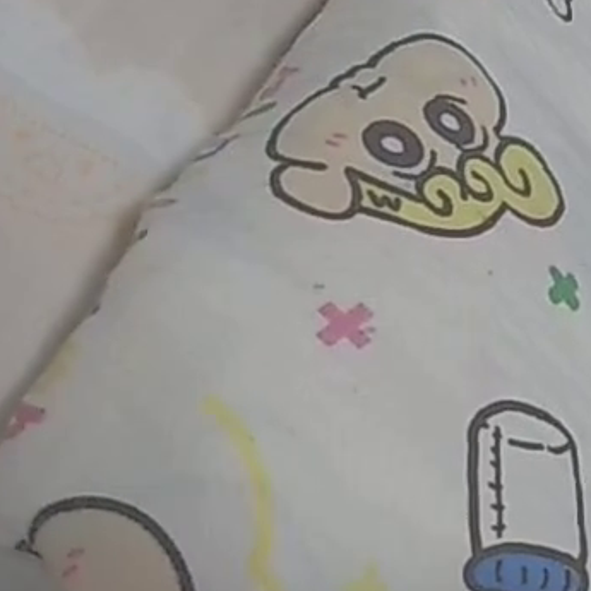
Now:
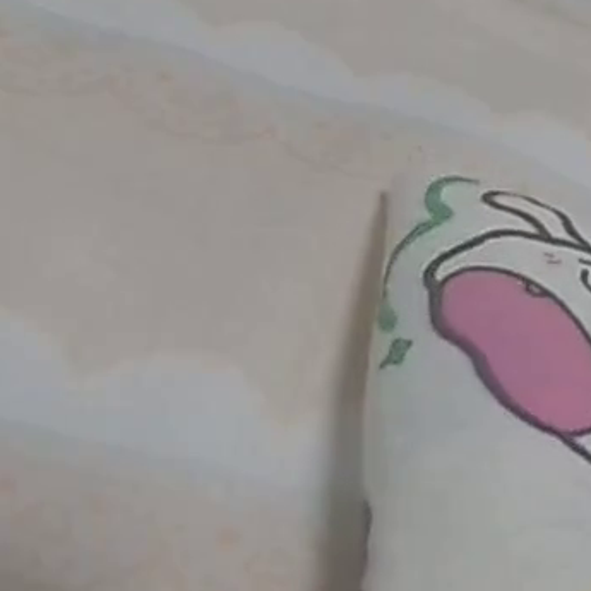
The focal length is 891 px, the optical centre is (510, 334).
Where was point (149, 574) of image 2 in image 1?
out of view
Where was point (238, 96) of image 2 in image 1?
out of view
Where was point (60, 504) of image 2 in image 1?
out of view
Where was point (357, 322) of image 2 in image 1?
out of view
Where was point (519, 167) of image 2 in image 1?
out of view
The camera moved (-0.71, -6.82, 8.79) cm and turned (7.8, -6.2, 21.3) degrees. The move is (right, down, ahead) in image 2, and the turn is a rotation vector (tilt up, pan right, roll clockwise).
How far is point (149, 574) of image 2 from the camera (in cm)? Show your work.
In image 1: out of view, so can't triangulate
Estimated depth: about 10.3 cm
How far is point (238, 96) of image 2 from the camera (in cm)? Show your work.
In image 1: out of view, so can't triangulate
Estimated depth: about 15.2 cm
